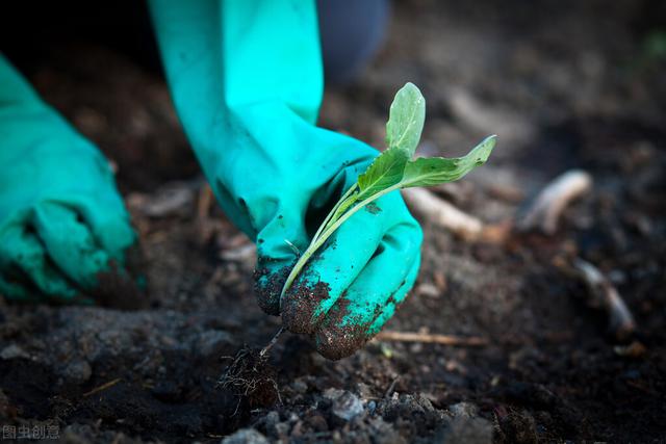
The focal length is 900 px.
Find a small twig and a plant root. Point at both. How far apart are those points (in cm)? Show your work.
Small twig: pixel (431, 338), depth ≈ 47.0 cm
Plant root: pixel (251, 377), depth ≈ 38.0 cm
Difference across the image ≈ 8.6 cm
Depth difference = 47.0 - 38.0 = 9.0 cm
Straight-line distance = sqrt(difference across the image^2 + depth difference^2) = sqrt(8.6^2 + 9.0^2) = 12.4 cm
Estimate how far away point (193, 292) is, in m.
0.501
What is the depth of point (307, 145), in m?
0.424
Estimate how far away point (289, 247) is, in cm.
39.7
